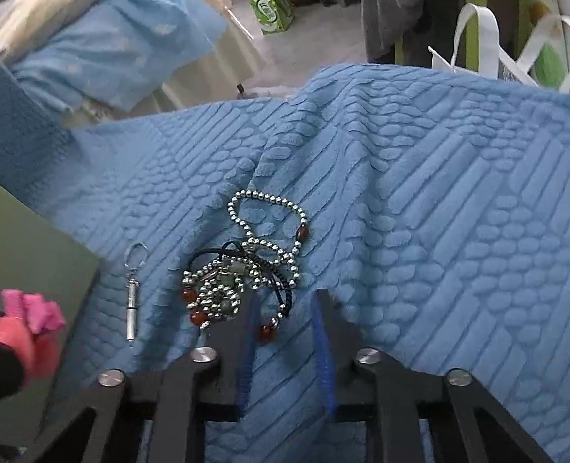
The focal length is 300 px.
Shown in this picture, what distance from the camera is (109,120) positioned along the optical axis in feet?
1.404

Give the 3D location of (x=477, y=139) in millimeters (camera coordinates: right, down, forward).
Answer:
(112, -52, 144)

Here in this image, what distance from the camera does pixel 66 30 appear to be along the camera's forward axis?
307 mm

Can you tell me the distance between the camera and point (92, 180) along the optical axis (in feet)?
0.826

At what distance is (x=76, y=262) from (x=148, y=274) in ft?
0.183

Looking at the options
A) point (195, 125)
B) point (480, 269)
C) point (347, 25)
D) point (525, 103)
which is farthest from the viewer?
point (347, 25)

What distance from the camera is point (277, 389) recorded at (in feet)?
0.379

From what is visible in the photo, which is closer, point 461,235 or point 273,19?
point 461,235

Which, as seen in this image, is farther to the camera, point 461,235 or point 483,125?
point 483,125

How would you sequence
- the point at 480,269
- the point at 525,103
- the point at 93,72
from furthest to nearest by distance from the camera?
1. the point at 93,72
2. the point at 525,103
3. the point at 480,269

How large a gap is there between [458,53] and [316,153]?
520 mm

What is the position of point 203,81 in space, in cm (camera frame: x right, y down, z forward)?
(-19.7, -36.2, 65.1)

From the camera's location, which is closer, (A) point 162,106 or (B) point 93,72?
(B) point 93,72

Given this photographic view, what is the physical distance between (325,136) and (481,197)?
0.096 m

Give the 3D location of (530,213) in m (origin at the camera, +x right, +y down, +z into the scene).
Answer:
(0.126, -0.008, 0.117)

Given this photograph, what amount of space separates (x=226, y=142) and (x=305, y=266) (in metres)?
0.111

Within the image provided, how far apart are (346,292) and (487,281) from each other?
66mm

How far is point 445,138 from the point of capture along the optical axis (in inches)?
5.95

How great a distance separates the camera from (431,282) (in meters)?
0.120

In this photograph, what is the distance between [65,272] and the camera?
157 mm

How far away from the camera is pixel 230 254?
143 millimetres

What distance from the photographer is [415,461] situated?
43 millimetres

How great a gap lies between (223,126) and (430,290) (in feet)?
0.580
